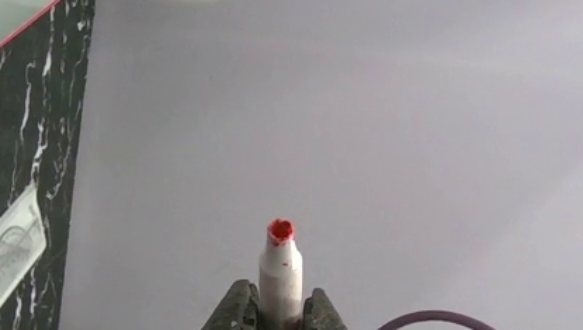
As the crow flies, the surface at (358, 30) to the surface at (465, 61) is 143 millimeters.
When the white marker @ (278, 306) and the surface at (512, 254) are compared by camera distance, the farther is the surface at (512, 254).
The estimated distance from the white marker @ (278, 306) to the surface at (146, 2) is 773 millimeters.
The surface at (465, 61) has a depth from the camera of 795 millimeters.
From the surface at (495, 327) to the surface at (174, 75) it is 524 millimeters.
